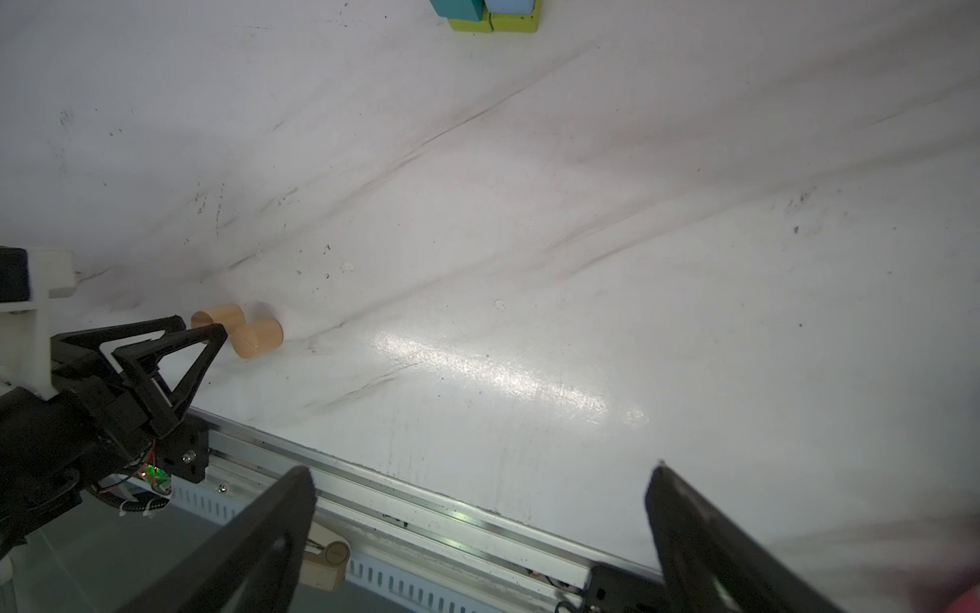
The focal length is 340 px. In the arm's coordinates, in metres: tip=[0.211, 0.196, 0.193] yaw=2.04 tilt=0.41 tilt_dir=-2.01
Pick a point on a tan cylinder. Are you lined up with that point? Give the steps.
Tan cylinder: pixel (256, 337)
Where the gripper would land: (534, 324)
Offset right in the image: about -0.242 m
Offset up in the image: about -0.020 m
Image right, in the arm's axes = (cos(yaw), sin(yaw)) = (cos(2.04), sin(2.04)) = (-0.452, 0.892)
Image up, in the arm's axes = (-sin(yaw), cos(yaw)) = (-0.892, -0.452)
Move = offset right * image right + offset up * image up = -0.242 * (-0.452, 0.892) + (-0.020) * (-0.892, -0.452) = (0.127, -0.207) m
New position = tip + move = (0.211, 0.196) + (0.127, -0.207) = (0.338, -0.011) m
Distance to move = sqrt(0.127^2 + (-0.207)^2) = 0.243 m
Lined up (within 0.02 m)? 0.243 >= 0.02, so no
